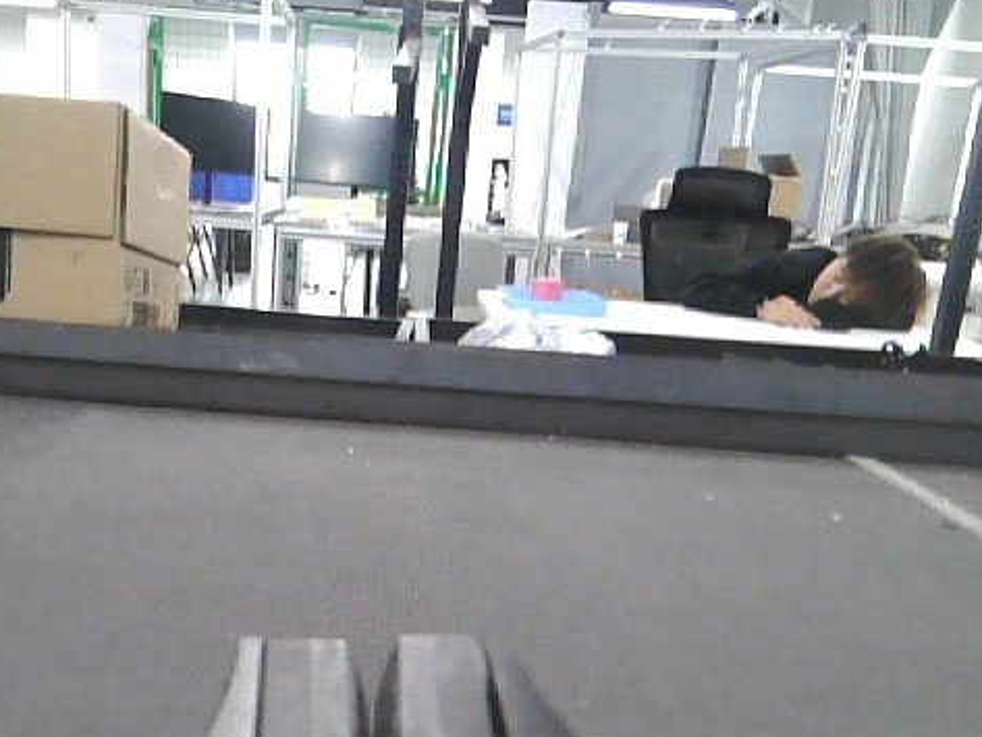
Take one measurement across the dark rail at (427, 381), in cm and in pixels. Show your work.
Physical span ≈ 7.7 cm
Edges: (424, 426), (430, 347)
Span in pixels = √((430 − 424)² + (426 − 347)²) = 79 px
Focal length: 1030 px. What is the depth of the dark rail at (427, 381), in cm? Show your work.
Distance from the camera = focal length × physical span / span in pixels = 1030 × 7.7 / 79 = 100.4 cm
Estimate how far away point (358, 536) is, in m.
0.688
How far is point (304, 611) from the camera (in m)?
0.572
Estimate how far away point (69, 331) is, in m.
0.990
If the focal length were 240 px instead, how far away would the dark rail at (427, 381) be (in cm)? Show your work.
Distance from the camera = focal length × physical span / span in pixels = 240 × 7.7 / 79 = 23.4 cm
